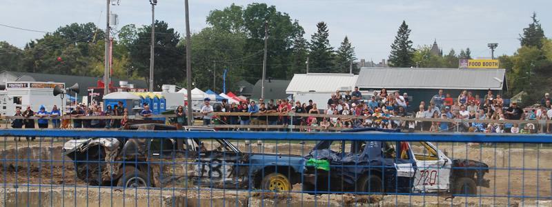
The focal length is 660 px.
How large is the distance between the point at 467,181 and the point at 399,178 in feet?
3.79

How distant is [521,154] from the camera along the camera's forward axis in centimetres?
771

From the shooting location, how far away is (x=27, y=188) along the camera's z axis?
6.49 m

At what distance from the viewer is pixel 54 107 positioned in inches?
1142

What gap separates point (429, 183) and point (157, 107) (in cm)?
3763

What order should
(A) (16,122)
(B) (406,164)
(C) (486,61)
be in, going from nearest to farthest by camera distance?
1. (B) (406,164)
2. (A) (16,122)
3. (C) (486,61)

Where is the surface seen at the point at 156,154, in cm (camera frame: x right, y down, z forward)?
(-121, 51, 673)

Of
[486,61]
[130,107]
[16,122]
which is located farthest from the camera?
[486,61]

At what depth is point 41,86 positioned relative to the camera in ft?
145

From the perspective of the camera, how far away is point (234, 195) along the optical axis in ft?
20.7

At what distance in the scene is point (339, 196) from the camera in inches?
242

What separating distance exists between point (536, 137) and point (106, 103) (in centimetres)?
3654

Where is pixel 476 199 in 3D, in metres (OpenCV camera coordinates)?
(1.80, 0.86, 5.94)

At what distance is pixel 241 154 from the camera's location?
20.7ft

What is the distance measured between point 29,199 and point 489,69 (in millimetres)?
44373

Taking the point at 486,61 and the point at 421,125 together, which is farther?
the point at 486,61

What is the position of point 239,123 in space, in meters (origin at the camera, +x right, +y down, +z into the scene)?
(-1.42, 0.78, 25.56)

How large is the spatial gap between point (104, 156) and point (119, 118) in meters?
15.6

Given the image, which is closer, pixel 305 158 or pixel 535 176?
pixel 535 176

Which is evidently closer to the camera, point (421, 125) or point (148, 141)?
point (148, 141)

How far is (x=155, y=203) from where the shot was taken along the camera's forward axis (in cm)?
638

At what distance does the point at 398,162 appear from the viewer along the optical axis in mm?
6617

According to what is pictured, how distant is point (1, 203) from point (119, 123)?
1849 cm
